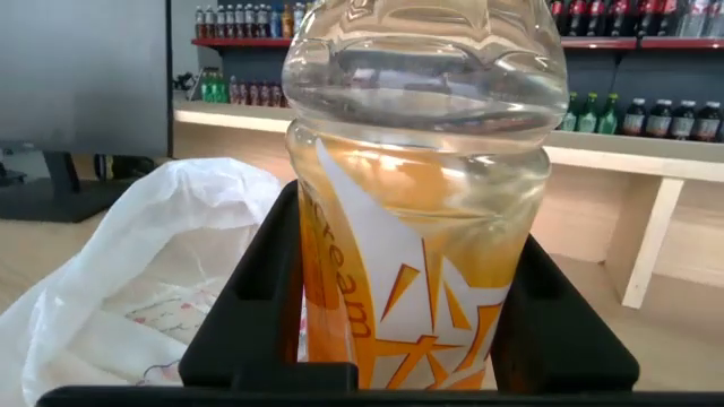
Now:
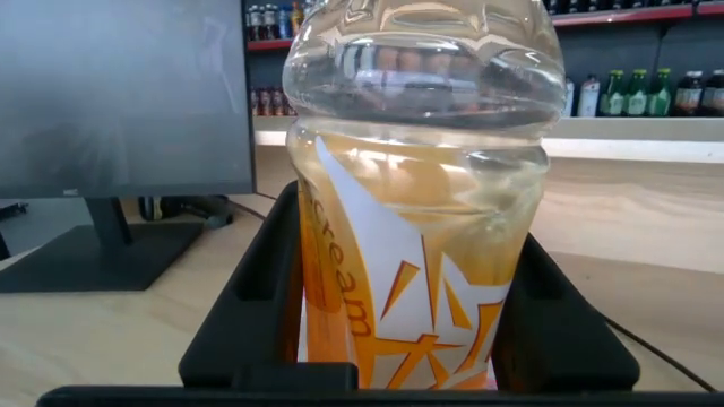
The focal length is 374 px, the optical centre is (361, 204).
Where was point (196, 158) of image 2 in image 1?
[125, 127]
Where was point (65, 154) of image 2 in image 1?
[28, 115]
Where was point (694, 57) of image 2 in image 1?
[641, 85]
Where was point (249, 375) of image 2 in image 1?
on the gripper
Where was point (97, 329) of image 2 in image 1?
[30, 242]
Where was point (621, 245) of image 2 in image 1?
hidden
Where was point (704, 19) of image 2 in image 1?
[650, 52]
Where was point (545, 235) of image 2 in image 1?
hidden
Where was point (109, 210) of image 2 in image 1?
[61, 163]
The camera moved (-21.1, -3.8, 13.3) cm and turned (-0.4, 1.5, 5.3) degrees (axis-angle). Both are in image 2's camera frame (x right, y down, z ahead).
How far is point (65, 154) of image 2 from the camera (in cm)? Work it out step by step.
Match in image 1: (28, 115)
Lens distortion: small
Corrected for the turn = (28, 115) rotated by (0.4, -1.5, -5.3) degrees = (2, 142)
Parallax in x = 2 − 65 = -63 px
Pixels from centre = 2 − 361 = -359 px
Depth = (focal length × move right − pixels from centre × move ahead) ÷ parallax = (374 × (-21.1) − (-359) × 13.3) ÷ (-63) = (-7891.4 − (-4774.7)) ÷ (-63) = -3116.7 ÷ (-63) = 49.5 cm
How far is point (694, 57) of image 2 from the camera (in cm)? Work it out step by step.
Match in image 1: (641, 85)
Lens distortion: small
Corrected for the turn = (641, 85) rotated by (0.4, -1.5, -5.3) degrees = (615, 60)
Parallax in x = 615 − 694 = -79 px
Pixels from centre = 615 − 361 = 254 px
Depth = (focal length × move right − pixels from centre × move ahead) ÷ parallax = (374 × (-21.1) − 254 × 13.3) ÷ (-79) = (-7891.4 − 3378.2) ÷ (-79) = -11269.6 ÷ (-79) = 142.7 cm
